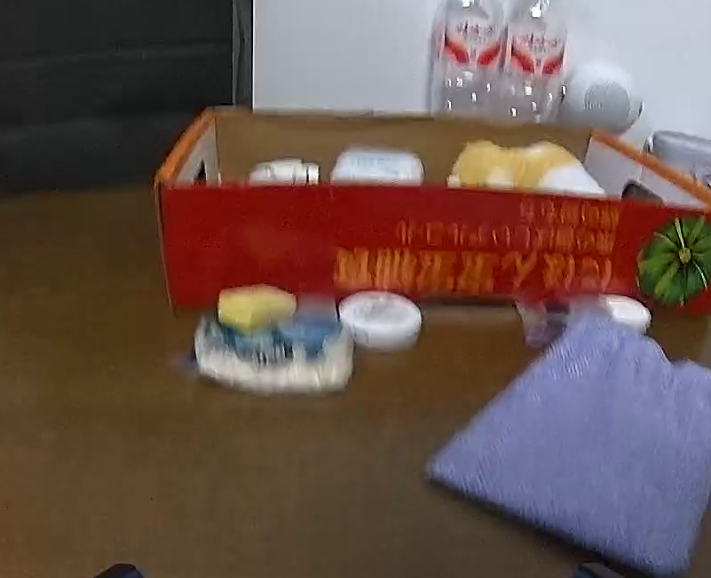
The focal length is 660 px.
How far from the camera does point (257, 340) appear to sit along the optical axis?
29.0cm

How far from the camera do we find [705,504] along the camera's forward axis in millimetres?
208

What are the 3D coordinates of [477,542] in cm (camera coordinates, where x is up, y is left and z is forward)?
(-8.2, -4.0, 20.3)

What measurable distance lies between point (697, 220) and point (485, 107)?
1.065ft

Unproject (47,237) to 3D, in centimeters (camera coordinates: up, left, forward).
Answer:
(4.5, 22.7, 45.5)

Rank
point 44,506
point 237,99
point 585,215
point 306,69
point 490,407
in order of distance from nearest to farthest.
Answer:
point 44,506 → point 490,407 → point 585,215 → point 237,99 → point 306,69

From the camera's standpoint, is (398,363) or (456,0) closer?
(398,363)

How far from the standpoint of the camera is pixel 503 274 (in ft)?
1.15

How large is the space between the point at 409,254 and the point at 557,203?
3.24 inches

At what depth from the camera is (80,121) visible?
21.42 inches

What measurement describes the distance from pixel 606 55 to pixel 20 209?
0.60m

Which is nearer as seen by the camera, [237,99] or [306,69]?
[237,99]

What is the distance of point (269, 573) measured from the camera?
18.8cm

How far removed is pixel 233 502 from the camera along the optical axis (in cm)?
21.6

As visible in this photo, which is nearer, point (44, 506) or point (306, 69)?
point (44, 506)

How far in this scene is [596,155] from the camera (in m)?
0.54

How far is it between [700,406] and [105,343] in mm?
283

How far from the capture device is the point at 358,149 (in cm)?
53.4

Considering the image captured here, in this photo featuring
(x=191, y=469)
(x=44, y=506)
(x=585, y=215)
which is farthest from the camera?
(x=585, y=215)

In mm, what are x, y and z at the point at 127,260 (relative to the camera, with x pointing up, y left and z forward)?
(22, 146, 411)

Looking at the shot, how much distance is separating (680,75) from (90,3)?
60.6cm

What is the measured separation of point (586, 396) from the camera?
0.863 feet

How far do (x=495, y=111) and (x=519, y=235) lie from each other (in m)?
0.33
